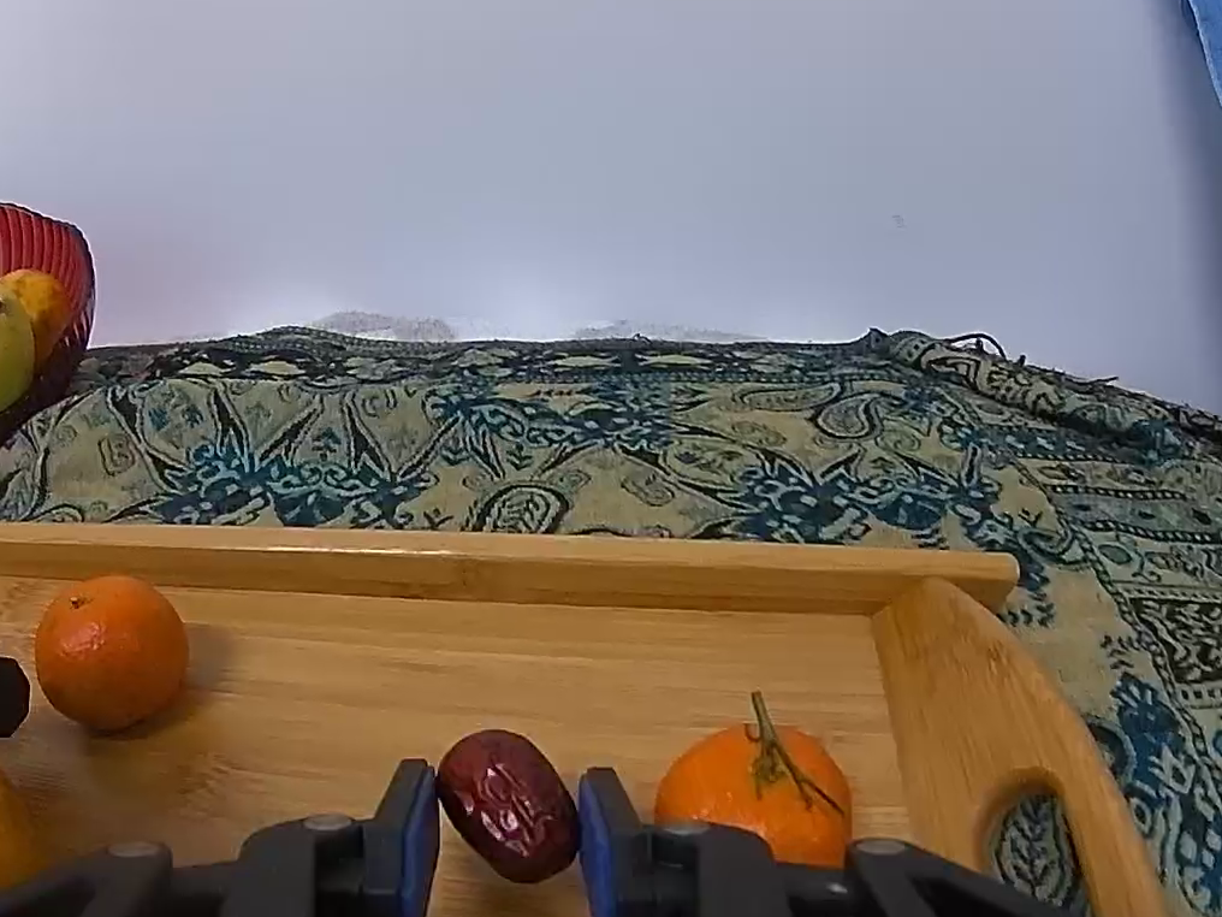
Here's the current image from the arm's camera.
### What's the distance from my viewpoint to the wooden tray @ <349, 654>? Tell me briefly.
23.9 cm or so.

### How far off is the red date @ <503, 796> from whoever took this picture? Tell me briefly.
The red date @ <503, 796> sits about 14.0 cm away.

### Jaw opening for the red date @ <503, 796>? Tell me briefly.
Something like 1.8 cm.

